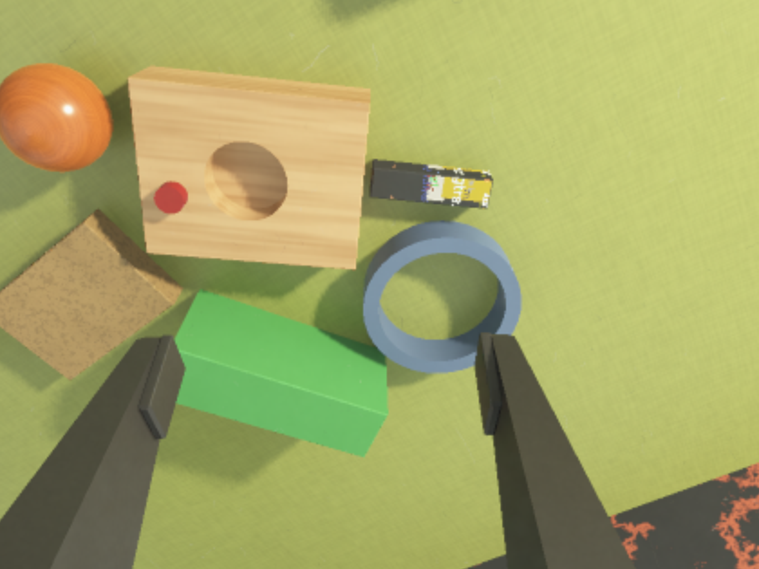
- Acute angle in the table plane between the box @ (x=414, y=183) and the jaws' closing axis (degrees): 7
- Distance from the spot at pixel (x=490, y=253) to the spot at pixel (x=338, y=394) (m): 0.118
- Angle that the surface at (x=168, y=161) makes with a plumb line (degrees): 90
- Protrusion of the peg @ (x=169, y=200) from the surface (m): 0.008
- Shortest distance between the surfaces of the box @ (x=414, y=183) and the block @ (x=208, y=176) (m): 0.005
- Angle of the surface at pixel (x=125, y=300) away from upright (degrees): 90
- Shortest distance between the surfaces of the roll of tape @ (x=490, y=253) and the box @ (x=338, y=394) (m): 0.009
